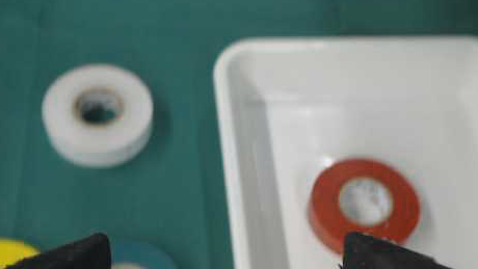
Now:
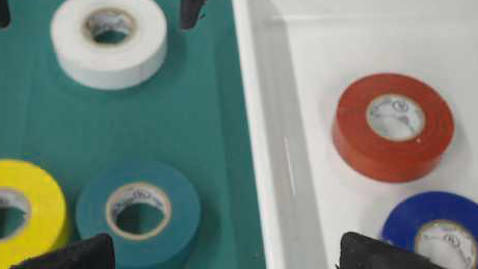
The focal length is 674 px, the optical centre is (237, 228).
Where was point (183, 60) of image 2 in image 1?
[168, 139]
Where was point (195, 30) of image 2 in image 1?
[180, 112]
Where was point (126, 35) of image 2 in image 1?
[114, 115]
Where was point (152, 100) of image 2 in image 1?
[138, 178]
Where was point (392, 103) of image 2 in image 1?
[363, 186]
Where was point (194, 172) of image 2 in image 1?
[177, 251]
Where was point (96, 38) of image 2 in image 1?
[85, 117]
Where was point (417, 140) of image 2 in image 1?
[385, 223]
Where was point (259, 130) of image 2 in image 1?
[238, 218]
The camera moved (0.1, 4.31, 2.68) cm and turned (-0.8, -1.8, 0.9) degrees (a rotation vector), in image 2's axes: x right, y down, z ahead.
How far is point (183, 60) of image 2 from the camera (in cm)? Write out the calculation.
Same point in image 1: (168, 139)
Lens distortion: small
Corrected for the turn = (168, 139) rotated by (0.8, 1.8, -0.9) degrees = (188, 131)
Parallax in y = 131 - 60 = 71 px
Pixels from centre = 131 - 228 = -97 px
Depth = (focal length * move down - pixels from centre * move ahead) / parallax = (674 * 4.31 - (-97) * 2.68) / 71 = (2904.94 - (-259.96)) / 71 = 3164.9 / 71 = 44.6 cm
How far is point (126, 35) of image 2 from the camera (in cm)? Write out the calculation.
Same point in image 1: (114, 115)
Lens distortion: small
Corrected for the turn = (114, 115) rotated by (0.8, 1.8, -0.9) degrees = (134, 108)
Parallax in y = 108 - 35 = 73 px
Pixels from centre = 108 - 228 = -120 px
Depth = (focal length * move down - pixels from centre * move ahead) / parallax = (674 * 4.31 - (-120) * 2.68) / 73 = (2904.94 - (-321.6)) / 73 = 3226.54 / 73 = 44.2 cm
